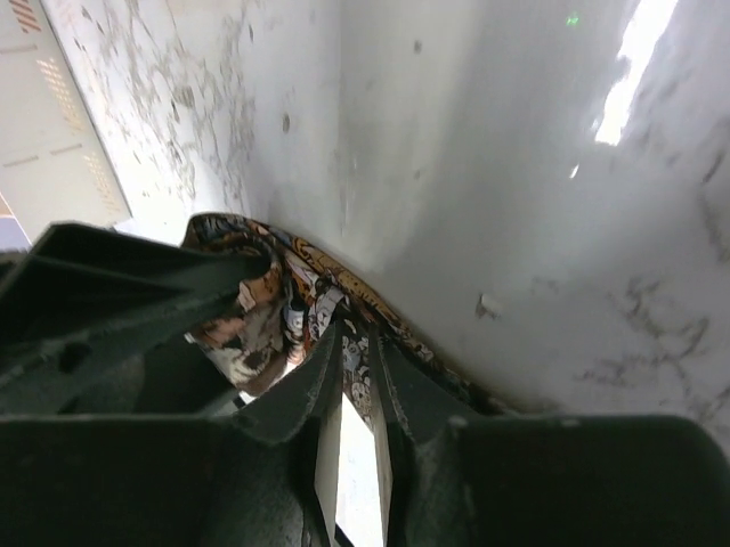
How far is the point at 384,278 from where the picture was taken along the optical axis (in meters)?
0.14

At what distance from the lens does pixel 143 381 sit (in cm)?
17.0

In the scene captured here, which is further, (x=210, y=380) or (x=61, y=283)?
(x=210, y=380)

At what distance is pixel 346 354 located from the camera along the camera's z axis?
157mm

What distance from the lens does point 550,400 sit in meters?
0.10

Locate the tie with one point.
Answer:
(314, 285)

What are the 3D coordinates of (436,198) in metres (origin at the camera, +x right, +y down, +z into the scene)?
(0.017, -0.018, 0.104)

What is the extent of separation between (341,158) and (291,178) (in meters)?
0.03

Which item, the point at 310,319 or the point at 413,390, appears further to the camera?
the point at 310,319

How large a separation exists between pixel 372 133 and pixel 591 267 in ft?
0.20

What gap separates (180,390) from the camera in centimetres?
17.1

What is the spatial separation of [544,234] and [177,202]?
25.8 cm

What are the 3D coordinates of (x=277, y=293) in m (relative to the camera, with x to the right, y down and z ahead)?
(-0.032, 0.007, 0.169)

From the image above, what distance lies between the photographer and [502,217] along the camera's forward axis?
92 millimetres

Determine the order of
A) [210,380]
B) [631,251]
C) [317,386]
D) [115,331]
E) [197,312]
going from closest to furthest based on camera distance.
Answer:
[631,251] → [317,386] → [115,331] → [197,312] → [210,380]

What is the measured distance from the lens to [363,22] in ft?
0.32

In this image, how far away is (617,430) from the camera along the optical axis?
0.03 metres
